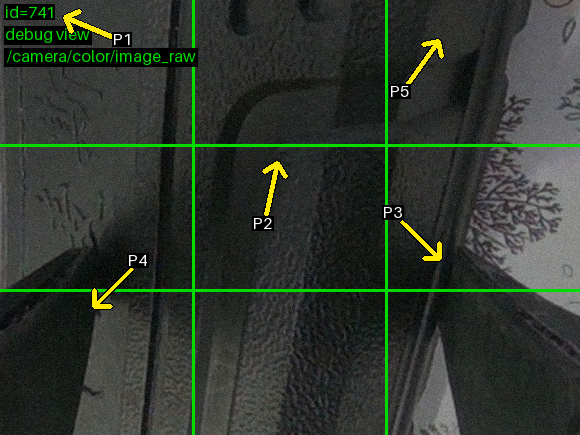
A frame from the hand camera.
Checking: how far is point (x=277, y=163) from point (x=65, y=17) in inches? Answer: 2.1 inches
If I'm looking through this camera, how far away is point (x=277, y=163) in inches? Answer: 4.3 inches
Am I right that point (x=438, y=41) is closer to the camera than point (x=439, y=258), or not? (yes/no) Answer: Yes
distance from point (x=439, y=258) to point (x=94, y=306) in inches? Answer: 2.7 inches
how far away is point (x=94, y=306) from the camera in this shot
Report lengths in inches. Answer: 5.6 inches
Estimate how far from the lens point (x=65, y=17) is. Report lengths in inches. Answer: 5.1 inches
